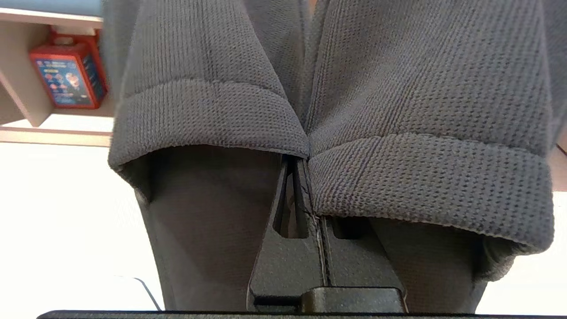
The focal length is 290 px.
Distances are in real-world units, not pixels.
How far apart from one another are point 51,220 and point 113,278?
10.24 inches

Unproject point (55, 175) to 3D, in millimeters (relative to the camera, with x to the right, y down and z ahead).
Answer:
(-699, 50, 865)

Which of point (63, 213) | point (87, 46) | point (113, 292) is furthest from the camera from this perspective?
point (87, 46)

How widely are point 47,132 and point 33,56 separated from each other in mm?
227

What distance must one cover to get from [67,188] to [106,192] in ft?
0.37

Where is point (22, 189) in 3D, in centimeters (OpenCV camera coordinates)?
(-75.8, 8.9, 81.9)

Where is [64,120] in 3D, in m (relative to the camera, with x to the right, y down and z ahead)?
(-0.720, -0.126, 0.926)

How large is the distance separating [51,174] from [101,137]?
17.4 cm

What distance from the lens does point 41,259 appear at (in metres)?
0.69

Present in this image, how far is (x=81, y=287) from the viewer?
0.66 meters

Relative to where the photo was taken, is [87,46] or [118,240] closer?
[118,240]

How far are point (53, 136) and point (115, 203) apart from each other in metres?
0.34

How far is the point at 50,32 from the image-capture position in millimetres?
910

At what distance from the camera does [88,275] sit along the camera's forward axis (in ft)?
2.23

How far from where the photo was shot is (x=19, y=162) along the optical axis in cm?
88.2

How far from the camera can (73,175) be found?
2.861ft

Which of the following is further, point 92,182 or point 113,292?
point 92,182

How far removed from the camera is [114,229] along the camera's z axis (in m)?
0.77

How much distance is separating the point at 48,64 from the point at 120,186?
430mm

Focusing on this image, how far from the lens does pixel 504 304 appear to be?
73.7 cm

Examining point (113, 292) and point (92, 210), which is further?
point (92, 210)

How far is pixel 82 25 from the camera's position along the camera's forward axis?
0.68 m

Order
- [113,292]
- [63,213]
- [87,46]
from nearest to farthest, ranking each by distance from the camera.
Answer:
1. [113,292]
2. [63,213]
3. [87,46]
